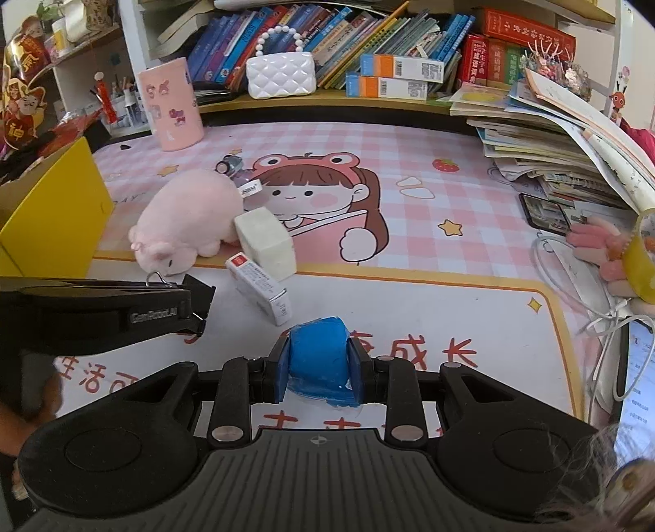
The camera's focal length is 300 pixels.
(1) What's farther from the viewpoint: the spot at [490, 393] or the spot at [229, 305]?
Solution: spot at [229, 305]
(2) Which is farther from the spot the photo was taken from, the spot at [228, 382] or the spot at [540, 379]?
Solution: spot at [540, 379]
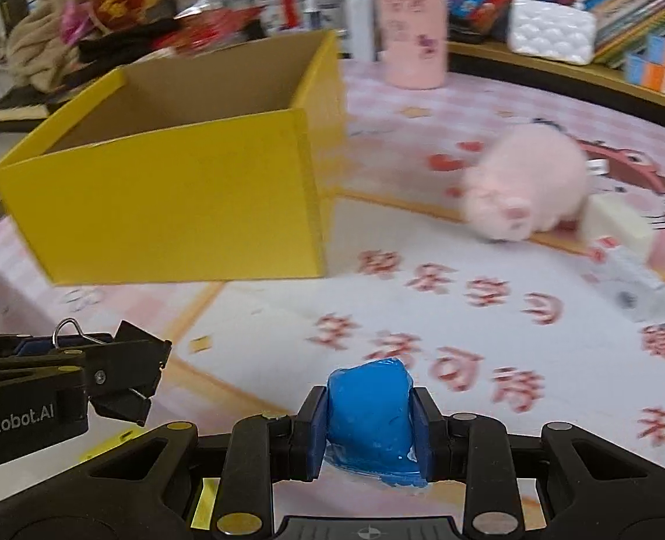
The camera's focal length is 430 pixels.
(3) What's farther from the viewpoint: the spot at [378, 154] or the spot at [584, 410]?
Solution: spot at [378, 154]
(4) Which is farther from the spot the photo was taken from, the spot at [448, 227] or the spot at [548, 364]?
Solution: spot at [448, 227]
